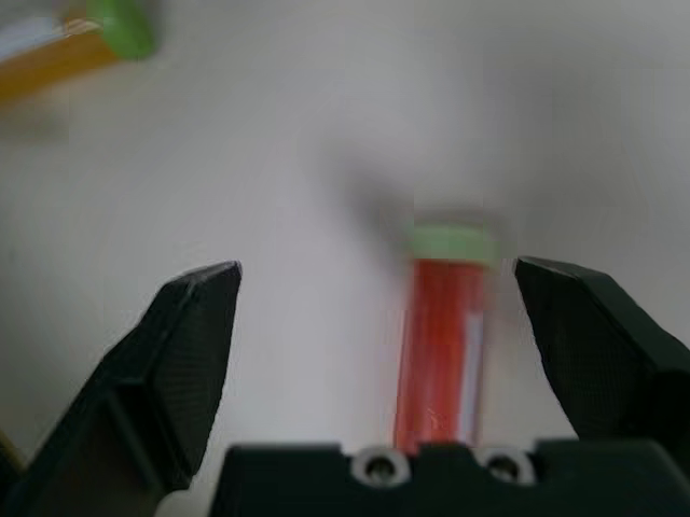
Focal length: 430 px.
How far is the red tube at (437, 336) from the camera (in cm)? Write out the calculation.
Real span ≈ 2.8 cm
Endpoints: (404, 334), (482, 341)
Span in pixels = sqrt((482 - 404)^2 + (341 - 334)^2) = 78 px
Depth = focal length * real span / span in pixels = 430 * 2.8 / 78 = 15.4 cm
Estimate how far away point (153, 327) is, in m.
0.067
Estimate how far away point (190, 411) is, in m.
0.070
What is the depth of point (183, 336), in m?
0.069
